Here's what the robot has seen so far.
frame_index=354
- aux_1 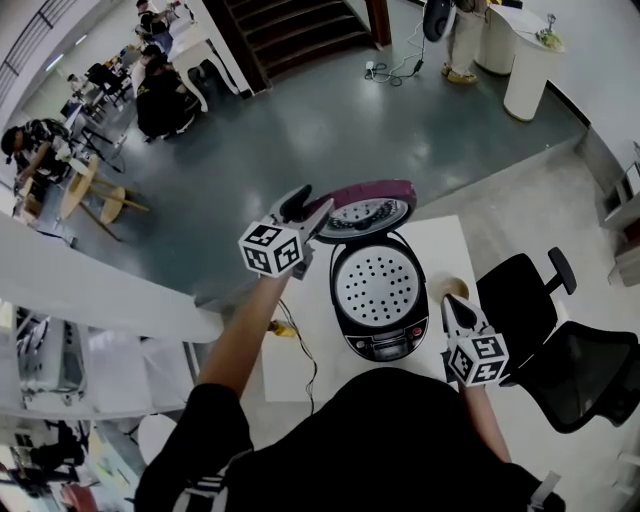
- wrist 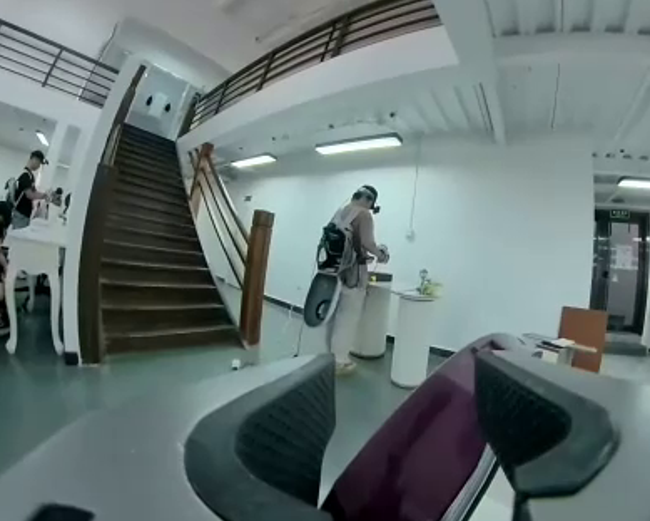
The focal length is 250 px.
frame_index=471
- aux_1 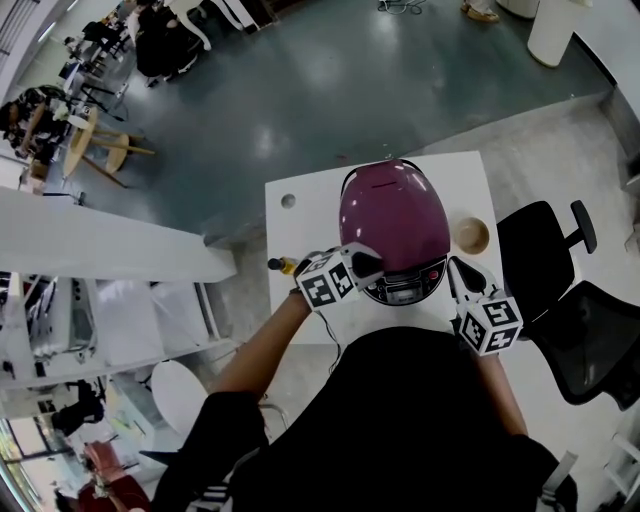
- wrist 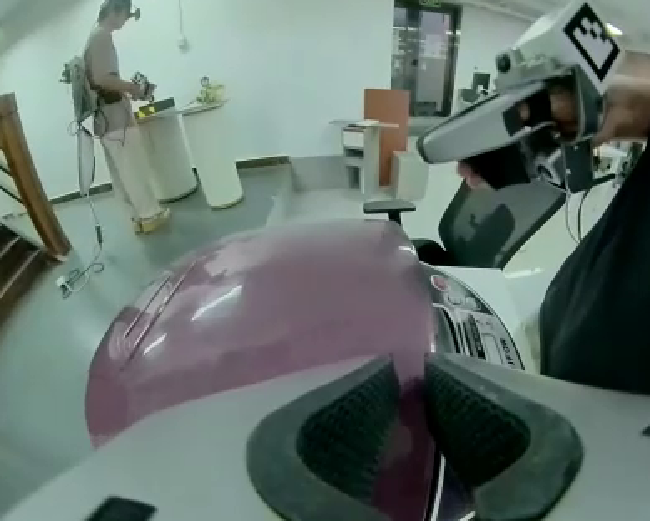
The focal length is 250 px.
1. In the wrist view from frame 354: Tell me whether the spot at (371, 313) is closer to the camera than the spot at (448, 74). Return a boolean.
False
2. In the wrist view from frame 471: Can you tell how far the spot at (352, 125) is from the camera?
201 cm
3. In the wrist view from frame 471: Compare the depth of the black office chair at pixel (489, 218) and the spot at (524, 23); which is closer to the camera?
The black office chair at pixel (489, 218)
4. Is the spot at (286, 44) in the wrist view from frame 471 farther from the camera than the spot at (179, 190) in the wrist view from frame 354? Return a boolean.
False
